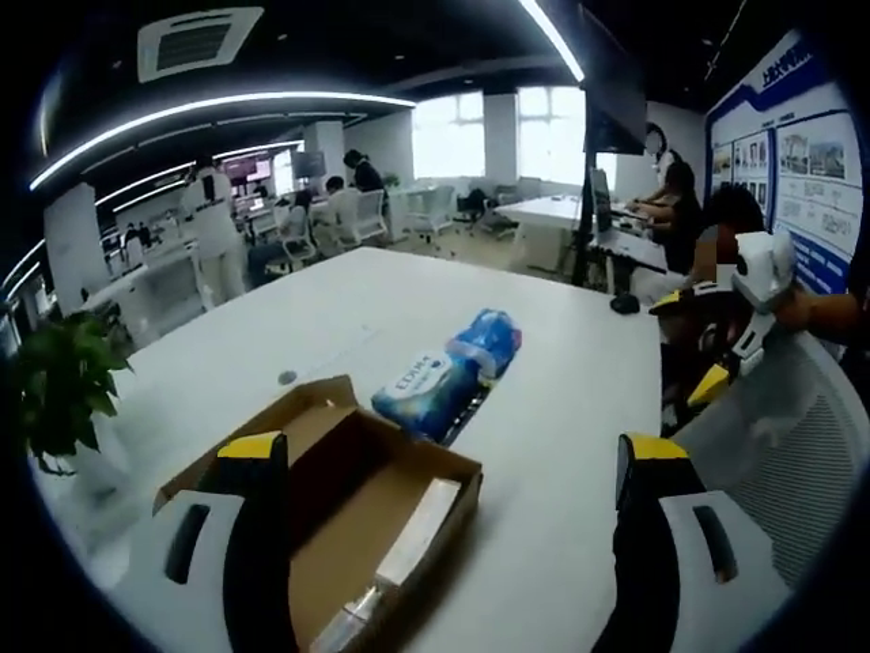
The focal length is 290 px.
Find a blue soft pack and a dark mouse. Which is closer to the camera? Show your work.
Blue soft pack: pixel (432, 391), depth ≈ 35.4 cm
Dark mouse: pixel (627, 305), depth ≈ 63.6 cm
Depths: 35.4 < 63.6
Closer: blue soft pack
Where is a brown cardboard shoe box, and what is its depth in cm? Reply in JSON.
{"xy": [360, 476], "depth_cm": 30.2}
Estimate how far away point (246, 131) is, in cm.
391.9
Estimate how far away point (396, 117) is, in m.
5.23
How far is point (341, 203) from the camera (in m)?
2.77
